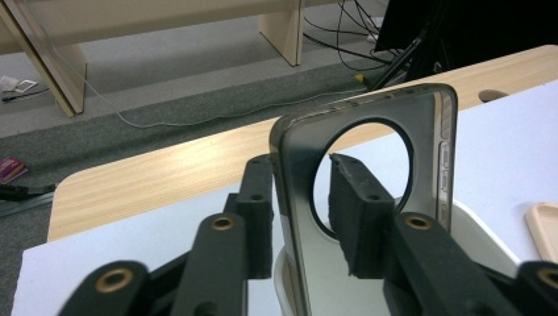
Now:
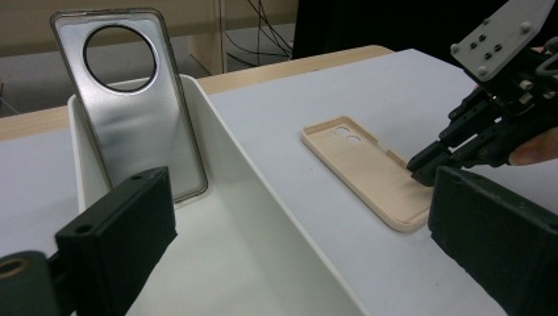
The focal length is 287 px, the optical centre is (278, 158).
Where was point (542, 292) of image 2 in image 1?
on the gripper
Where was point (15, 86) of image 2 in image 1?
[97, 66]
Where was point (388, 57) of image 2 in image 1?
out of view
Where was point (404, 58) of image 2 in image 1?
out of view
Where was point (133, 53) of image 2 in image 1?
[202, 31]
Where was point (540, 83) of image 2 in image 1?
out of view
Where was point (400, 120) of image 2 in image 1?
out of view
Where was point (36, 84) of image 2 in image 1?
[114, 65]
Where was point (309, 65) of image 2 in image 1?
[471, 81]
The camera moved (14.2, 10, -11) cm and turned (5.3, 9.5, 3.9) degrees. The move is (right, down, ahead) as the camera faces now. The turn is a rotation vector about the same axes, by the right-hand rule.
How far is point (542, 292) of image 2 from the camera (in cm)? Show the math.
In image 1: it moves with the camera, so can't triangulate
Estimated depth ≈ 6.1 cm
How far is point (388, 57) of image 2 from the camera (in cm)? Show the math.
In image 1: out of view, so can't triangulate
Estimated depth ≈ 58.6 cm
